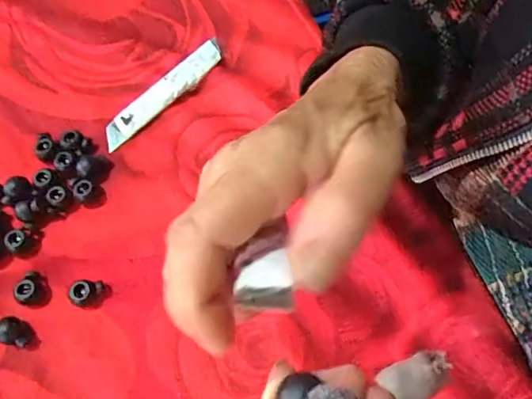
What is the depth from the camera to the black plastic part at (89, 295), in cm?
27.8
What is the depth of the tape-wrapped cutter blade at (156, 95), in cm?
32.7
